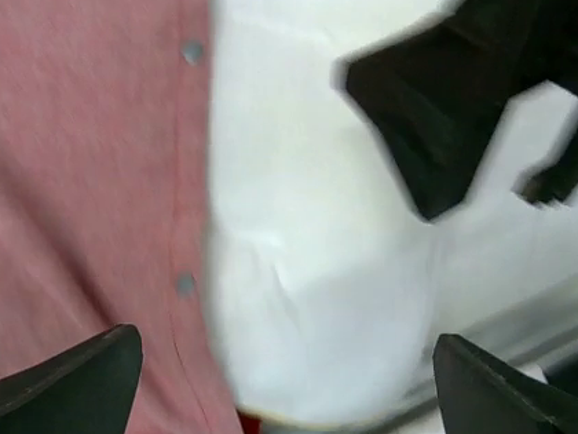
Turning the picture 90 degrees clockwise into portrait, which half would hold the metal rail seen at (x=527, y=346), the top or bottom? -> bottom
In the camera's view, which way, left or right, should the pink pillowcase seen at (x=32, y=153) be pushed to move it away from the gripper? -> left
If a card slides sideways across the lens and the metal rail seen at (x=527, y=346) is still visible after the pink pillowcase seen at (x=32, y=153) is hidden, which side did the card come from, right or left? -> left
